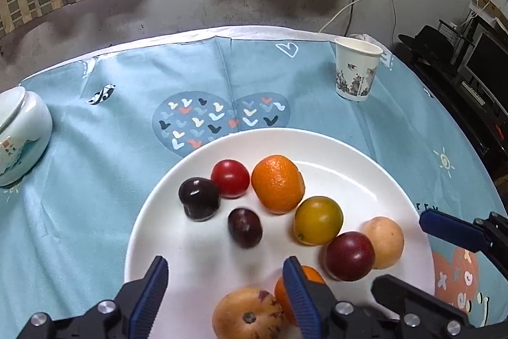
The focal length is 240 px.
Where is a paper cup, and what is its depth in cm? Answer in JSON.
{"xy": [357, 58], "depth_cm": 24.3}
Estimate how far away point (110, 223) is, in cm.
20.6
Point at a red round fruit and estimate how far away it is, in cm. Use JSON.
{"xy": [229, 174], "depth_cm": 19.4}
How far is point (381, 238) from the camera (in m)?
0.164
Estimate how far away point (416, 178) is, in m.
0.229
